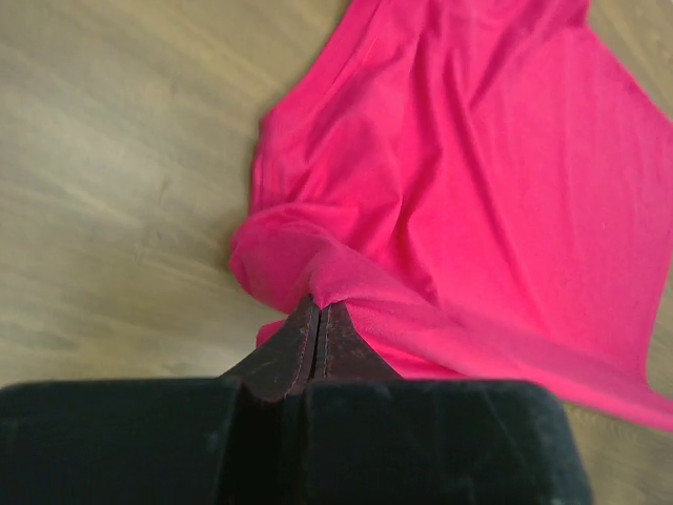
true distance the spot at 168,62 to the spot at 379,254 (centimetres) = 18
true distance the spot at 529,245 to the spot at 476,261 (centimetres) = 7
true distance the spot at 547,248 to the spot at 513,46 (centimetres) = 20
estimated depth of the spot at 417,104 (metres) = 0.32
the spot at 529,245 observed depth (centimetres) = 40
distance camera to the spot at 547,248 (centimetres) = 42
